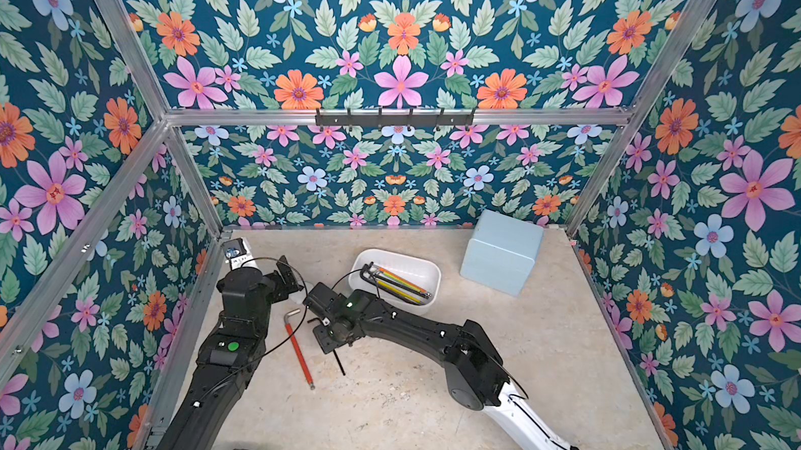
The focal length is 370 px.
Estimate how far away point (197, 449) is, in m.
0.449
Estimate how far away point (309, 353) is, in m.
0.954
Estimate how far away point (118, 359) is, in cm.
82.2
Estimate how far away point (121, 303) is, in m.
0.829
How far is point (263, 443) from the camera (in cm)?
82.0
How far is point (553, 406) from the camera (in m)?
0.865
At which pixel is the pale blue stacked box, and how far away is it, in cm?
(503, 253), 94.9 cm
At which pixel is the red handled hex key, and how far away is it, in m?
(288, 326), 0.994 m
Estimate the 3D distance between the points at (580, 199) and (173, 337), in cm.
128.3
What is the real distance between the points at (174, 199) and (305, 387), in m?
0.638
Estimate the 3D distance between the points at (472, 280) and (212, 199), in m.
0.845
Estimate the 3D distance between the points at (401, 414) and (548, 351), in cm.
41.8
